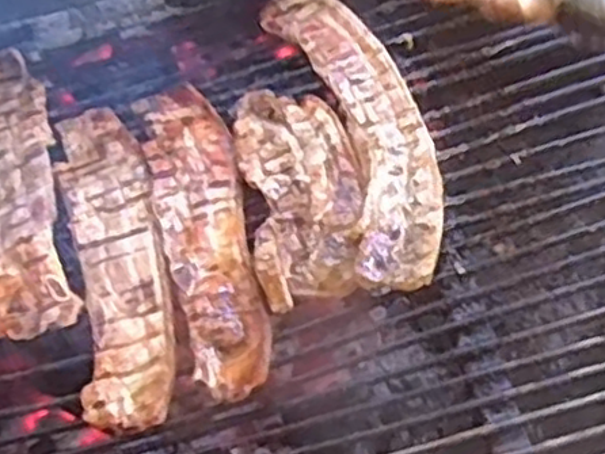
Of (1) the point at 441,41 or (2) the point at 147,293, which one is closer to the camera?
(2) the point at 147,293

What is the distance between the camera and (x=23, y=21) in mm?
796

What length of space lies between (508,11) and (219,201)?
274mm

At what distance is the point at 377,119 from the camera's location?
2.167ft

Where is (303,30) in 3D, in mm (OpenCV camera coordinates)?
(2, -162, 710)

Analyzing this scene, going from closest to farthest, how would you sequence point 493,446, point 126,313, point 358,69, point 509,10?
point 509,10, point 493,446, point 126,313, point 358,69

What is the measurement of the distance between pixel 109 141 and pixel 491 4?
0.347 meters

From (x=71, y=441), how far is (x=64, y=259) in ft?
0.471

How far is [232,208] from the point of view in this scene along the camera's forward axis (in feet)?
2.154

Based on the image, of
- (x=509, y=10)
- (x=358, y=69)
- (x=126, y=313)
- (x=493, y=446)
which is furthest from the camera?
(x=358, y=69)

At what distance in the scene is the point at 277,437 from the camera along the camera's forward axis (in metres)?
0.660

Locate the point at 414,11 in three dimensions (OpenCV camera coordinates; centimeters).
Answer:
(9.5, -18.2, 71.6)

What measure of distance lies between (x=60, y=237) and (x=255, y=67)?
8.45 inches

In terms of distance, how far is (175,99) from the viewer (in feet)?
2.327

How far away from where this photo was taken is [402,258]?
0.602 meters

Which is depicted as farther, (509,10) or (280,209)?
(280,209)

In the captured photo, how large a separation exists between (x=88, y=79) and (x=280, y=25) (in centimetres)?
18.6

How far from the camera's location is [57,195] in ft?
2.246

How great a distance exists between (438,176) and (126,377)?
261 millimetres

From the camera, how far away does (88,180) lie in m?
0.689

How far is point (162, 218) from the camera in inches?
25.76

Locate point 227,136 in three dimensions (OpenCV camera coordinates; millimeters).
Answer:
(-57, -71, 681)
